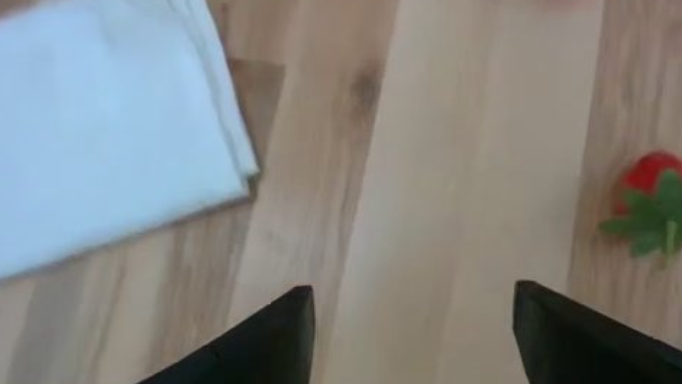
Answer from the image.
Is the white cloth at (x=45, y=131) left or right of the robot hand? The white cloth at (x=45, y=131)? left.
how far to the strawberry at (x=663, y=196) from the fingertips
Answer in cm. That's about 11.2 centimetres.
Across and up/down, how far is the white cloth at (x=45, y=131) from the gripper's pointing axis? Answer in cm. It's 15.7 centimetres left and 2.2 centimetres up in the gripper's frame.
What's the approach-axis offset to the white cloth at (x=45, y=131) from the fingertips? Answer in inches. 4.5 inches forward.
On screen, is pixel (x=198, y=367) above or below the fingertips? Pixel (x=198, y=367) appears below the fingertips in the camera image.
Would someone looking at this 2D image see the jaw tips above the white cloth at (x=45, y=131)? No.
